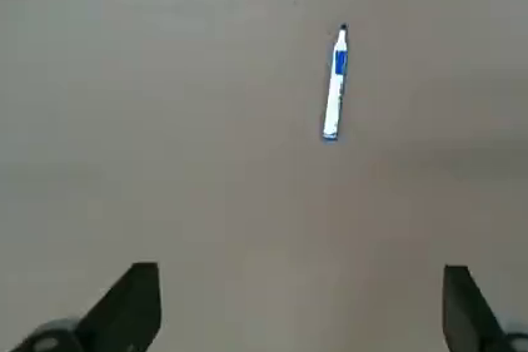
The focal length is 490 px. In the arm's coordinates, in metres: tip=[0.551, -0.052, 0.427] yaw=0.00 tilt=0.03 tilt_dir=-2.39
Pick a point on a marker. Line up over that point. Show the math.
Marker: at (334, 84)
Going straight down, the gripper lands at: (336, 104)
Gap right in the picture: about -0.003 m
Gap up in the picture: about 0.024 m
Picture right, in the arm's axes = (cos(yaw), sin(yaw)) = (cos(0.00), sin(0.00)) = (1.000, 0.000)
Picture up, in the arm's axes = (-sin(yaw), cos(yaw)) = (0.000, 1.000)
Move = gap right * picture right + gap up * picture up = -0.003 * (1.000, 0.000) + 0.024 * (0.000, 1.000) = (-0.003, 0.024) m
New position = tip + move = (0.551, -0.052) + (-0.003, 0.024) = (0.548, -0.028) m
Distance to move = sqrt((-0.003)^2 + 0.024^2) = 0.024 m
Already lined up (within 0.02 m)? 0.024 >= 0.02, so no
